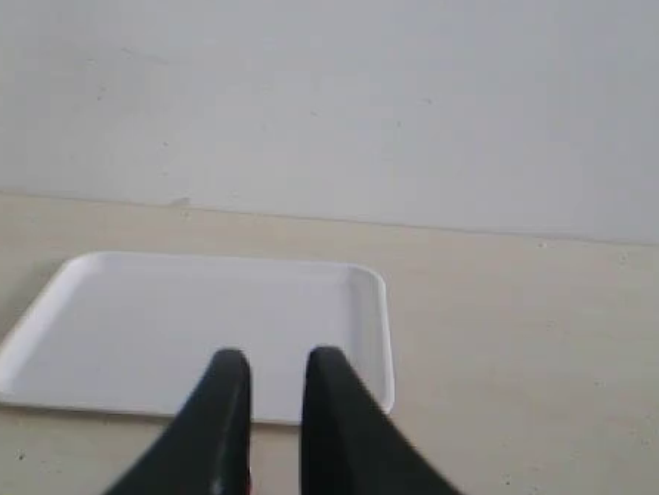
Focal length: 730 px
- Between the surface at column 380, row 73 and the surface at column 350, row 386, which is at greater depth? Answer in a sentence.
- Looking at the surface at column 380, row 73 and the surface at column 350, row 386, the one further back is the surface at column 380, row 73.
- The surface at column 544, row 427 closer than 92 cm to the lens?
- Yes
- What is the depth value of the surface at column 76, row 405? Use cm. Answer in a sentence.
- From where the picture was taken, the surface at column 76, row 405 is about 44.1 cm away.
- Give me the depth of the surface at column 6, row 126. Use cm. Answer in a sentence.
- Measured from the camera, the surface at column 6, row 126 is 69.3 cm away.
- What distance is there between the surface at column 544, row 427 and the surface at column 6, row 126? Use cm. Answer in a sentence.
- The straight-line distance between the surface at column 544, row 427 and the surface at column 6, row 126 is 55.1 cm.
- If I'm looking through this camera, how far away is the surface at column 616, row 12? Use cm. Answer in a sentence.
- The distance from the camera to the surface at column 616, row 12 is 59.4 cm.
- Compute the depth of the surface at column 299, row 2 in camera coordinates. Use cm. Answer in a sentence.
- The surface at column 299, row 2 sits 61.0 cm from the camera.
